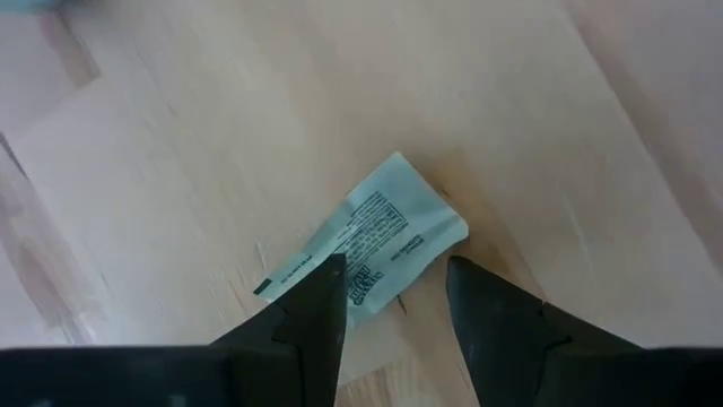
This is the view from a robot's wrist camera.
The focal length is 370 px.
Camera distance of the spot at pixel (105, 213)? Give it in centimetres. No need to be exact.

12 centimetres

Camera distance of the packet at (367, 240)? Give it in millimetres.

109 millimetres

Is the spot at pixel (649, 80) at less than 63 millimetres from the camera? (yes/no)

no

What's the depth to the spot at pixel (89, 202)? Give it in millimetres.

122 millimetres

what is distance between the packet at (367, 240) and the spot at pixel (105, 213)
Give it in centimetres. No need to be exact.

9 centimetres

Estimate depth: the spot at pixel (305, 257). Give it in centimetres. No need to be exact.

11 centimetres

